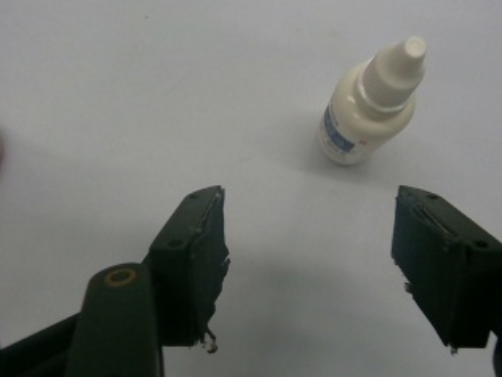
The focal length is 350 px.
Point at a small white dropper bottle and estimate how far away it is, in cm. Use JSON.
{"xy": [371, 109], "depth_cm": 11.8}
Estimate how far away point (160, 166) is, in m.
0.172
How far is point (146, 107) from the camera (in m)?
0.176
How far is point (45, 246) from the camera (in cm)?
16.5
